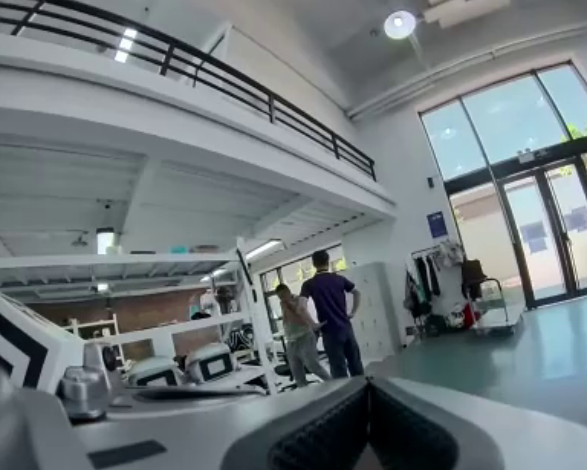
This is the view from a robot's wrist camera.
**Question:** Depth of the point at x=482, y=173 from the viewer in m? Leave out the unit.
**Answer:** 3.27

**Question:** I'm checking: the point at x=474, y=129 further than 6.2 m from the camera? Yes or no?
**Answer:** no

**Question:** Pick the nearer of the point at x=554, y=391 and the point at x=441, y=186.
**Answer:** point at x=554, y=391

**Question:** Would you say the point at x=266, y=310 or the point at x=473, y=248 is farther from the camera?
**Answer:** point at x=266, y=310

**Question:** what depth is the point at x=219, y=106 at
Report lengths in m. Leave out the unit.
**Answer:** 1.92

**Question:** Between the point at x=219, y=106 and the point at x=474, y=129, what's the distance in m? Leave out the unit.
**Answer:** 4.43

